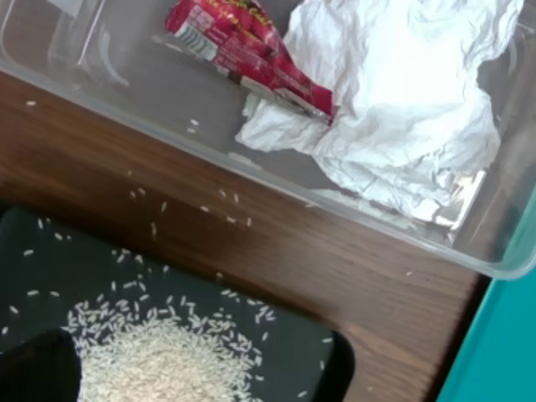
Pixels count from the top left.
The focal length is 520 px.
What's the left-right and up-down distance between where the gripper is pointing and the red wrapper near (220, 23)? (in metres)
=> 0.074 left, 0.010 up
What's the approach distance from the fingertips to the red wrapper near (220, 23)? (in metres) Digits only.
=> 0.282
